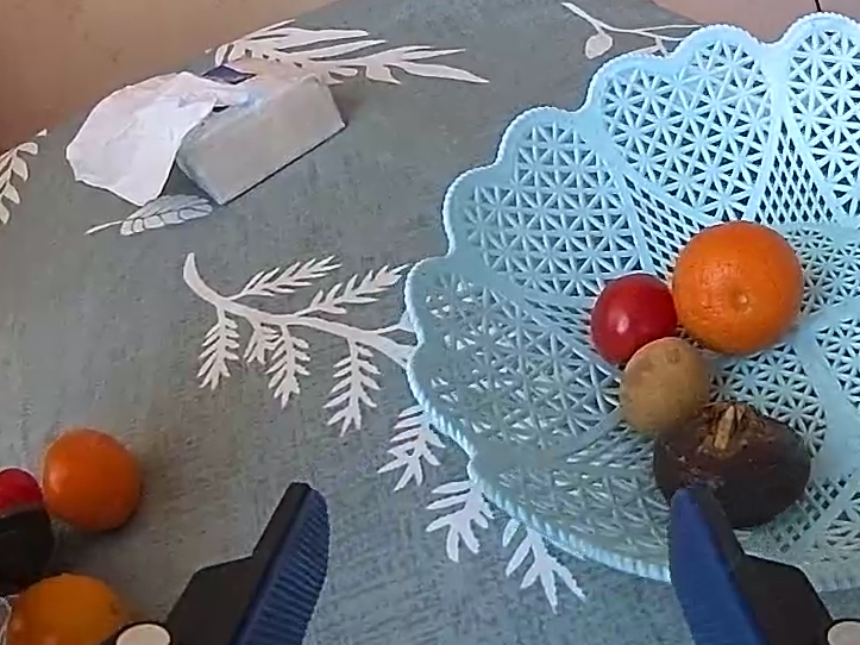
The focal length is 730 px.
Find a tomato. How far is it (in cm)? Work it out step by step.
Pixel: (634, 312)
Opposite edges: (591, 338), (669, 291)
Span in the image = √((669 − 591)² + (338 − 291)²) = 91 px
Actual span ≈ 2.8 cm
Distance from the camera = focal length × actual span / span in the image = 730 × 2.8 / 91 = 22.5 cm
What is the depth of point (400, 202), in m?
0.349
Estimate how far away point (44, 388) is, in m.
0.318
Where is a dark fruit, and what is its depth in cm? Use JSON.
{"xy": [753, 462], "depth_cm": 16.2}
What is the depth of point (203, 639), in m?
0.077
